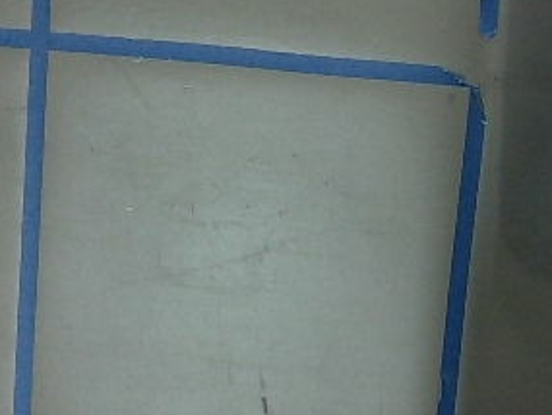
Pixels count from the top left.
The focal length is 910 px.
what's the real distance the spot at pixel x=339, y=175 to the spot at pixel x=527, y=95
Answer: Best guess: 11.0 centimeters.
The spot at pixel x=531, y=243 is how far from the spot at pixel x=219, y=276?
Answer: About 17.3 centimeters.
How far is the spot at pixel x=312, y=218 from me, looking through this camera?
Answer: Close to 50.1 centimeters.
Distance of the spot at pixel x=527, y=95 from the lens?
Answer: The camera is 46.6 centimeters from the spot at pixel x=527, y=95.
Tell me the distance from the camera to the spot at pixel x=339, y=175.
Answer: About 49.3 centimeters.
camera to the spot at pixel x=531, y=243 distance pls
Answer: It's roughly 48.4 centimeters from the lens.
